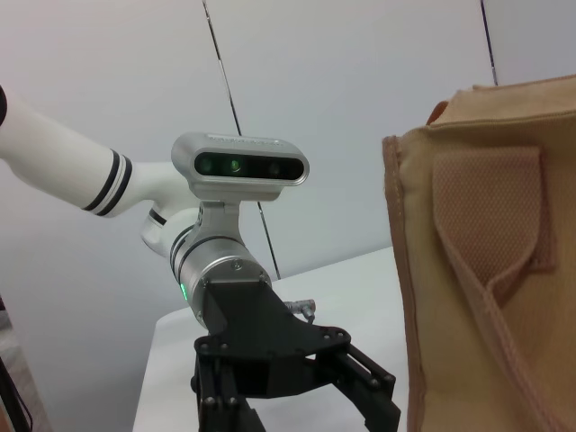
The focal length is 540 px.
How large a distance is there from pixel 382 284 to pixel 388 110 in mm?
270

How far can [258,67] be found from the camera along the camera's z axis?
76.4 centimetres

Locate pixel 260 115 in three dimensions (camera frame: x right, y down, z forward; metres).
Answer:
(-0.048, -0.145, 0.777)

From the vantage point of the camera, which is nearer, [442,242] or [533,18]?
[442,242]

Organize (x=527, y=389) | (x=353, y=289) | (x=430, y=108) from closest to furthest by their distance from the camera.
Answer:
(x=527, y=389)
(x=353, y=289)
(x=430, y=108)

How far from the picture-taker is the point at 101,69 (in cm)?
73.6

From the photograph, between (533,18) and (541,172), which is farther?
(533,18)

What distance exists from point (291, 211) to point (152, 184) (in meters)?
0.327

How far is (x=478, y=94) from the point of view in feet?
0.949

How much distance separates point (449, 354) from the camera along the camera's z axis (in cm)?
29.1

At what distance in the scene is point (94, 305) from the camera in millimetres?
789

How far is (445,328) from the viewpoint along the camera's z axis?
29.1 cm

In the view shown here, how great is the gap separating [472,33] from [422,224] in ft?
1.978

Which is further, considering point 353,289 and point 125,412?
point 125,412

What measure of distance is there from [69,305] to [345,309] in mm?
408

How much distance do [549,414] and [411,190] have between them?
12.7 centimetres

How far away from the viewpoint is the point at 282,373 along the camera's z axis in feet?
0.915

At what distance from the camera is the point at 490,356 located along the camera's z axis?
0.893 feet

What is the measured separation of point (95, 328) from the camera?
795 millimetres

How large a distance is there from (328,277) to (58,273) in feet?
1.251

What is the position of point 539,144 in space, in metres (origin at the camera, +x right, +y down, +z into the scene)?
(0.114, -0.034, 0.256)

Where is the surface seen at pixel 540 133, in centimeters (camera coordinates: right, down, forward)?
(11.3, -3.9, 25.3)

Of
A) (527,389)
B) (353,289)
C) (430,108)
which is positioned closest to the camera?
(527,389)
